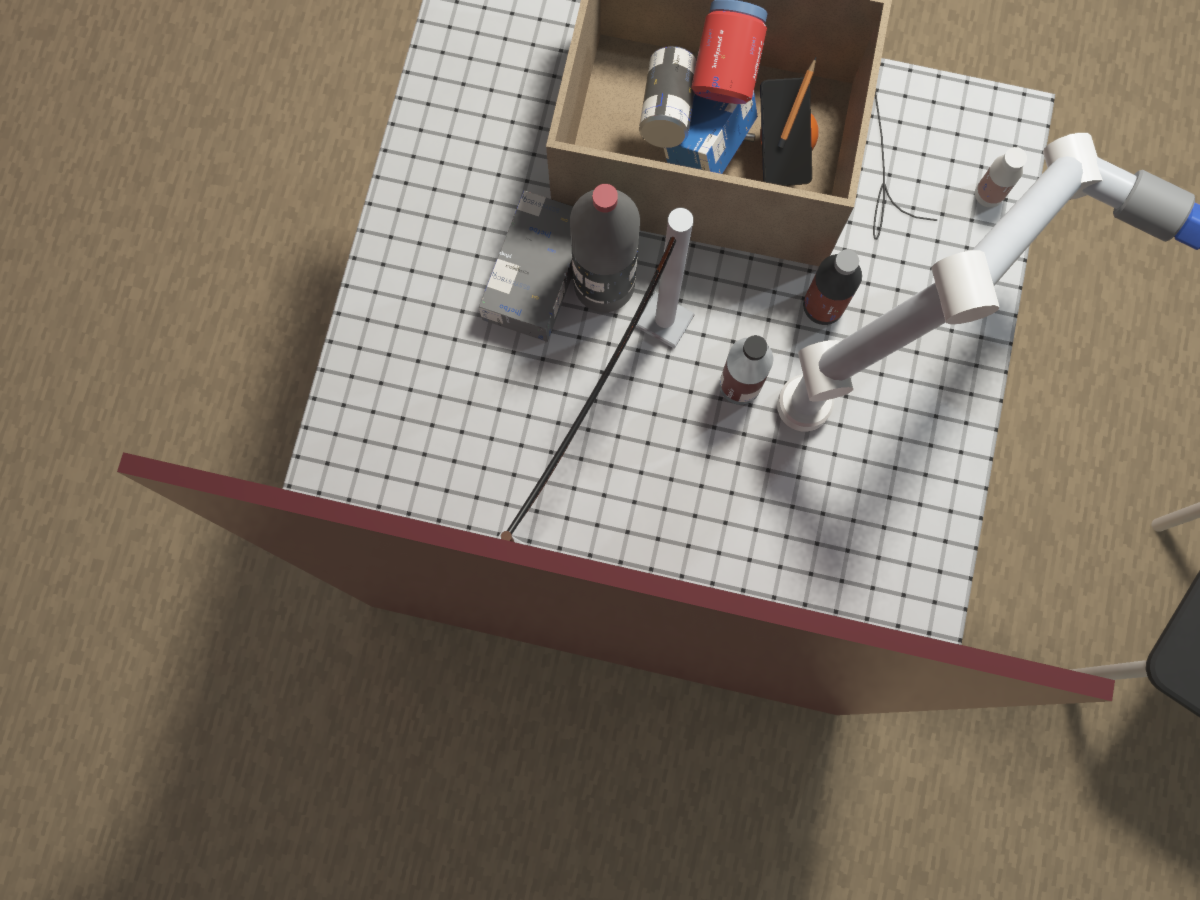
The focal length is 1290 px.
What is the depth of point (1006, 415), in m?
2.739
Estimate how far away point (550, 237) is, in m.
1.803
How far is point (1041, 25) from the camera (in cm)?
292.9
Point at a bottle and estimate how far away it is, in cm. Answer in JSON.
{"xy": [746, 369], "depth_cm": 167.3}
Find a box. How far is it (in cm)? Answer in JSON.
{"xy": [531, 268], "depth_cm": 179.3}
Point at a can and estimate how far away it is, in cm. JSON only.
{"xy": [668, 97], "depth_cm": 169.1}
